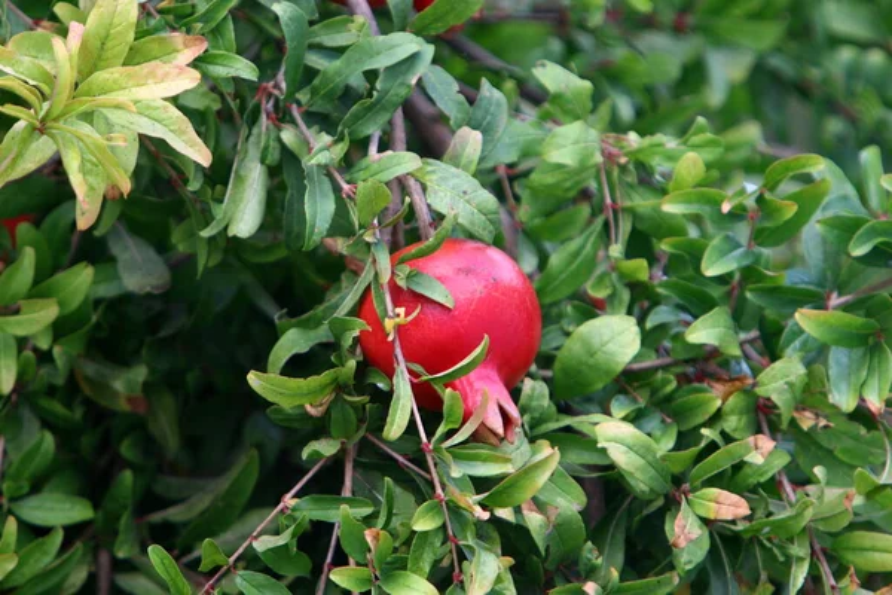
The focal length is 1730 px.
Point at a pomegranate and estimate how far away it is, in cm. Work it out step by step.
Position in the image: (464, 330)
Opposite edges: (417, 244), (510, 441)
Size in pixels = sqrt((510 - 417)**2 + (441 - 244)**2) = 218 px
Physical size ~ 9.3 cm
Depth = focal length * physical size / size in pixels = 1730 * 9.3 / 218 = 73.8 cm
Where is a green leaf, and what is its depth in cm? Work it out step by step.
Position in the image: (140, 82)
Opposite edges: (78, 88), (199, 76)
Size in pixels = sqrt((199 - 78)**2 + (88 - 76)**2) = 122 px
Physical size ~ 4.9 cm
Depth = focal length * physical size / size in pixels = 1730 * 4.9 / 122 = 69.5 cm
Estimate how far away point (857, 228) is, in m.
0.805
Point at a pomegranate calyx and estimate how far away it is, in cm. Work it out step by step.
Position in the image: (495, 405)
Opposite edges: (472, 372), (512, 442)
Size in pixels = sqrt((512 - 472)**2 + (442 - 372)**2) = 81 px
Physical size ~ 3.4 cm
Depth = focal length * physical size / size in pixels = 1730 * 3.4 / 81 = 72.6 cm
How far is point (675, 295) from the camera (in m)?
0.823
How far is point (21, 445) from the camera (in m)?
0.854
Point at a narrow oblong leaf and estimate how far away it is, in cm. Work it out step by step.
Position in the image: (595, 354)
Opposite edges: (555, 391), (635, 320)
Size in pixels = sqrt((635 - 555)**2 + (391 - 320)**2) = 107 px
Physical size ~ 4.9 cm
Depth = focal length * physical size / size in pixels = 1730 * 4.9 / 107 = 79.2 cm
